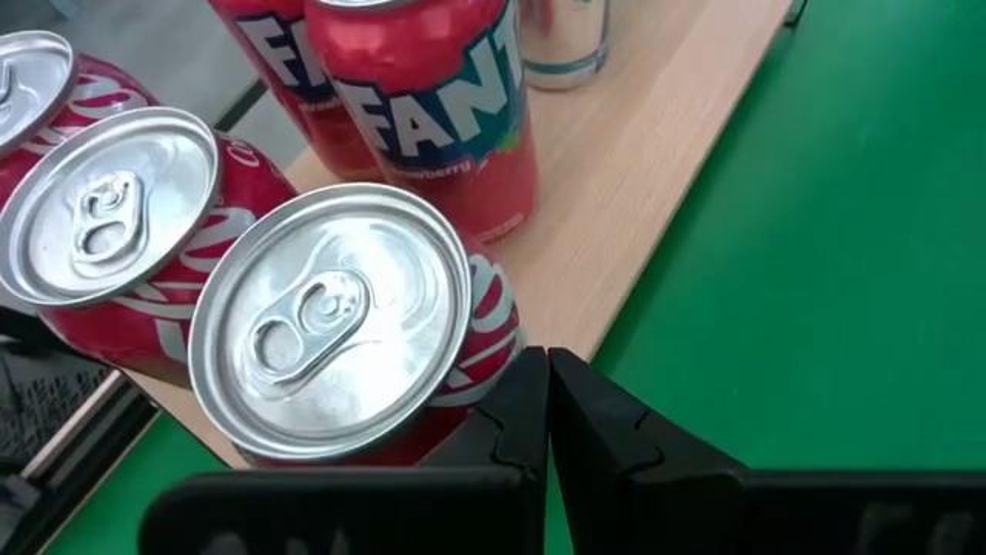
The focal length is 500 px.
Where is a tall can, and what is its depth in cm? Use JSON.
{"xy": [419, 56], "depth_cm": 13.9}
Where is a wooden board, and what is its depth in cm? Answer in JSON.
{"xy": [627, 130], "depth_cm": 24.9}
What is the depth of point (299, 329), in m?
0.088
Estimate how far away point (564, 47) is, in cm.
24.6
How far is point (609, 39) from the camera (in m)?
0.261
